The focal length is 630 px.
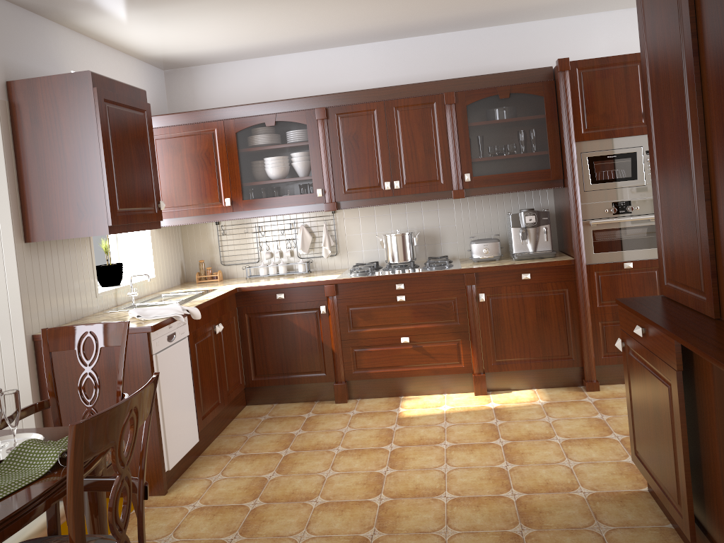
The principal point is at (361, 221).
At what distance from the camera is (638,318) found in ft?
7.47

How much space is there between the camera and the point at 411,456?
3127mm

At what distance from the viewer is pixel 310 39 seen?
4.32m

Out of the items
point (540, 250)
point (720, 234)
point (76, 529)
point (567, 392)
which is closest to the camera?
point (76, 529)

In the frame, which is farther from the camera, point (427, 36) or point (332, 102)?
point (427, 36)

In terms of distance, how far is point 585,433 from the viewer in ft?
10.5

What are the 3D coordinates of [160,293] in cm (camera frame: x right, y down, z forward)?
(-137, 49, 425)

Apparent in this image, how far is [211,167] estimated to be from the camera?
4.28 metres

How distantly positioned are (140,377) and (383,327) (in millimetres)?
1630

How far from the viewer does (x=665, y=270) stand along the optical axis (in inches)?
96.4

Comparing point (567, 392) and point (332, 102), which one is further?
point (332, 102)

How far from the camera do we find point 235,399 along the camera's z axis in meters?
4.02

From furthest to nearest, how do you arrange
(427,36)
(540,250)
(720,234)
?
1. (427,36)
2. (540,250)
3. (720,234)

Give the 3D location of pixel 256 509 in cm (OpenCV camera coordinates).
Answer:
(-46, 126, 273)

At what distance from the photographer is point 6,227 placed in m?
2.93

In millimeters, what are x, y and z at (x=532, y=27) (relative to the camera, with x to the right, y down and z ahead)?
(1201, -1372, 4415)

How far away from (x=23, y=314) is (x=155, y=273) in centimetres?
136

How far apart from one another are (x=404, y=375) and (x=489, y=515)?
5.21 ft

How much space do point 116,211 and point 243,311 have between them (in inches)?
54.6

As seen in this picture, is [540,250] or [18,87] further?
[540,250]

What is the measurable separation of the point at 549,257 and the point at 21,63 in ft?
10.6

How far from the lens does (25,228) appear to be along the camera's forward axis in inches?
119

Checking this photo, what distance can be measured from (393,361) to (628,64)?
2354mm
